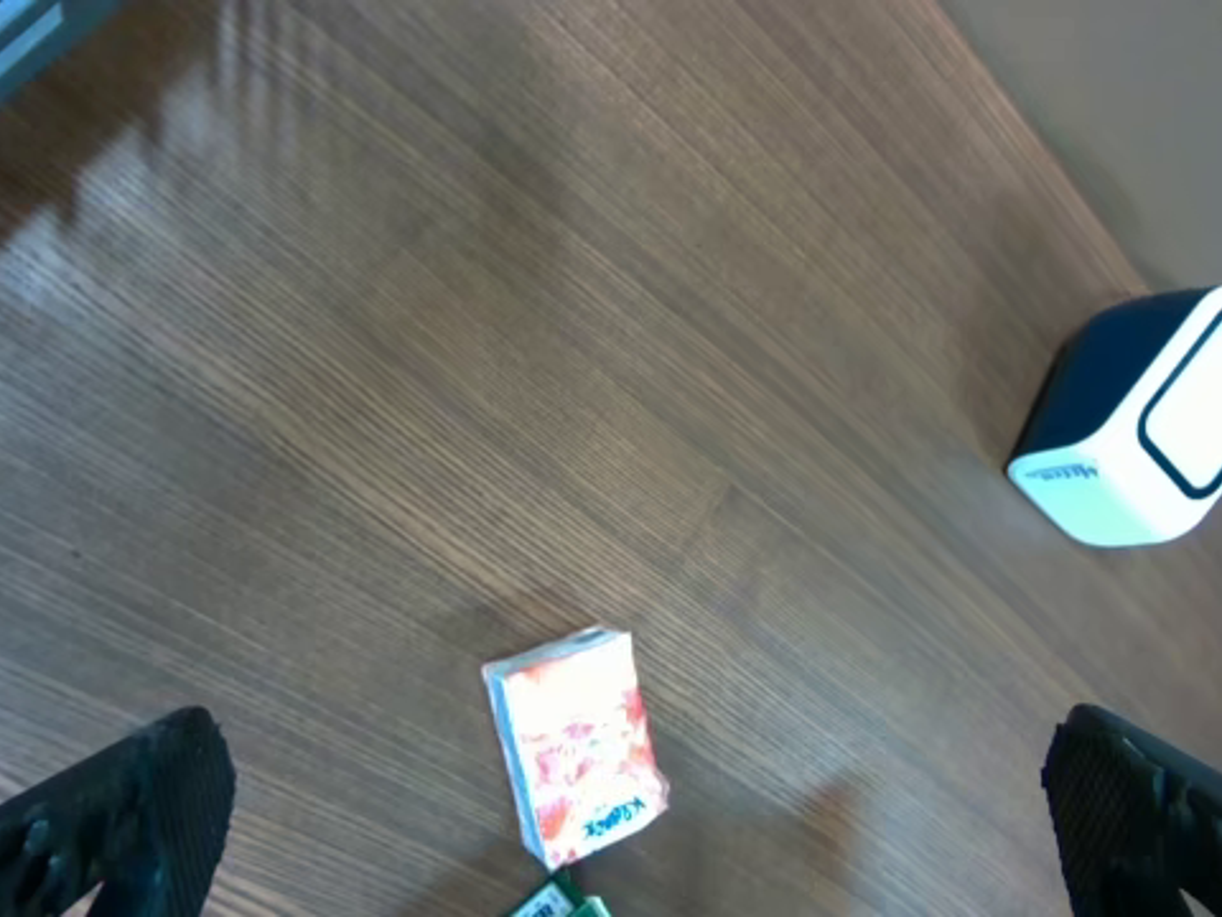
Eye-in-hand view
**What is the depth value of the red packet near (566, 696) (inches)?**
It's roughly 11.5 inches from the lens.

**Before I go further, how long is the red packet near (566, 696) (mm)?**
75 millimeters.

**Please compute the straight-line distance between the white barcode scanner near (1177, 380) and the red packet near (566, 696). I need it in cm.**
About 32.3 centimeters.

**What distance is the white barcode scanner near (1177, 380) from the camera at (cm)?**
Its depth is about 39.1 centimeters.

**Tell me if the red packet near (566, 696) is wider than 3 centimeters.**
yes

